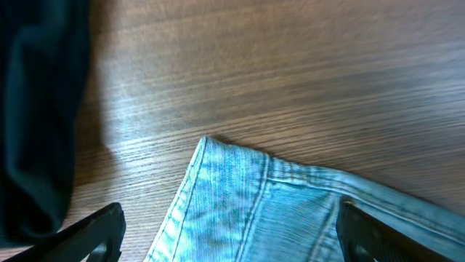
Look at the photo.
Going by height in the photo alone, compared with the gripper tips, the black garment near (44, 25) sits higher.
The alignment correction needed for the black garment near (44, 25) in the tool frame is 9 centimetres left and 7 centimetres up.
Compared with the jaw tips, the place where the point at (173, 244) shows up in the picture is lower.
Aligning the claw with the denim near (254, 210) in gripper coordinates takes 1 centimetre right and 4 centimetres down.
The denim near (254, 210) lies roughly 6 centimetres from the fingertips.
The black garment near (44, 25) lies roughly 13 centimetres from the fingertips.
